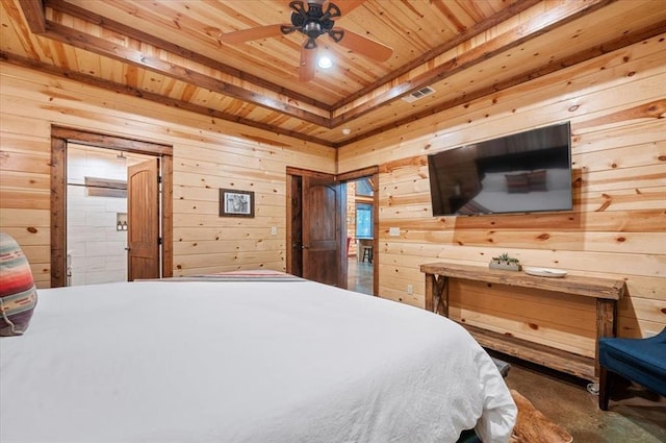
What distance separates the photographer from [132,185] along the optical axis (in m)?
3.61

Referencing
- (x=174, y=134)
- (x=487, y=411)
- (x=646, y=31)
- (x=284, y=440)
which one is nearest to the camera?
(x=284, y=440)

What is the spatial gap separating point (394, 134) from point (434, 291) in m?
2.10

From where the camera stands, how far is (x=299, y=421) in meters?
0.65

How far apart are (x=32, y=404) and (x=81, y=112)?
312 cm

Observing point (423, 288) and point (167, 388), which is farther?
point (423, 288)

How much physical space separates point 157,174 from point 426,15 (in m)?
3.06

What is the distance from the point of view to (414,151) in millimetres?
3664

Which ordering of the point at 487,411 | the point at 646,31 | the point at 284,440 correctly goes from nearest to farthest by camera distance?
the point at 284,440
the point at 487,411
the point at 646,31

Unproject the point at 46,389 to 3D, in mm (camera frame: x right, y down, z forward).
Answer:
(-658, 384, 667)

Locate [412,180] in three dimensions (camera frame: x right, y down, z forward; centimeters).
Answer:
(101, -51, 367)

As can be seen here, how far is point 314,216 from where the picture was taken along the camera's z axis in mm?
4445

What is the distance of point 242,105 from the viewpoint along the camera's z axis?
133 inches

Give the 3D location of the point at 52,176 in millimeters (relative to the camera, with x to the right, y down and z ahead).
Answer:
(-2521, -402, 2611)

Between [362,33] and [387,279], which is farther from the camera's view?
[387,279]

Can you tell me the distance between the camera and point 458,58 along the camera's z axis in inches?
100

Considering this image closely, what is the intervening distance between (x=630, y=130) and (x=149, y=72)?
13.2 feet

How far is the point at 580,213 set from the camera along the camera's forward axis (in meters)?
2.41

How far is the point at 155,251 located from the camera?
320 centimetres

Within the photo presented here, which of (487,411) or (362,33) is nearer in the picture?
(487,411)

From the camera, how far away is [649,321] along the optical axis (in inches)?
82.7

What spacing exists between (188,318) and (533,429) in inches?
77.9

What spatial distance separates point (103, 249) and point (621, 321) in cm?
605
